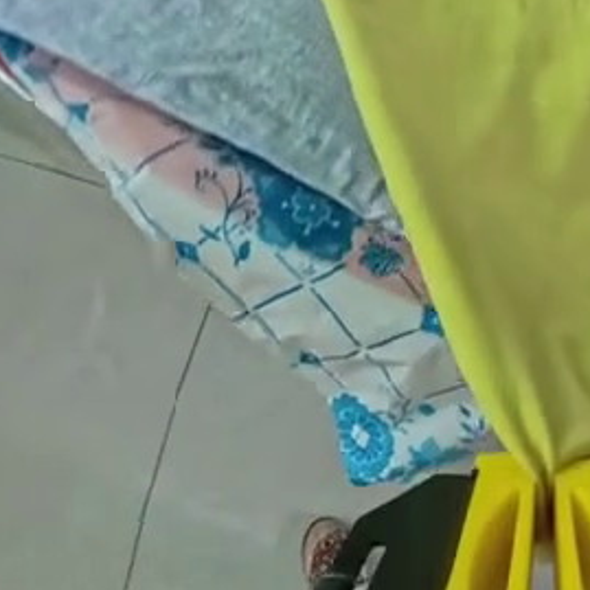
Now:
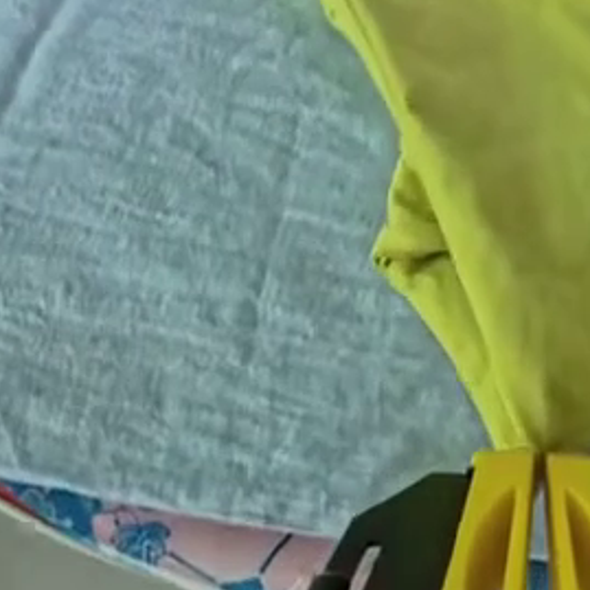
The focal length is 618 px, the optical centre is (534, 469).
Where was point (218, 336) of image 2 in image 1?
[144, 0]
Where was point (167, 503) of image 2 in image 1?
[64, 56]
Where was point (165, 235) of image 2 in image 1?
out of view
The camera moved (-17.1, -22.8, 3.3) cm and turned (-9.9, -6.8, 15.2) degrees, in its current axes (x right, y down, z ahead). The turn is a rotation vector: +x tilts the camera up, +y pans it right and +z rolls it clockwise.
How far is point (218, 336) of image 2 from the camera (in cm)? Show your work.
Same point in image 1: (144, 0)
Lens distortion: too large to triangulate
Depth: about 23.8 cm
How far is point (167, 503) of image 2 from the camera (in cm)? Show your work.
Same point in image 1: (64, 56)
Lens distortion: too large to triangulate
Depth: about 22.0 cm
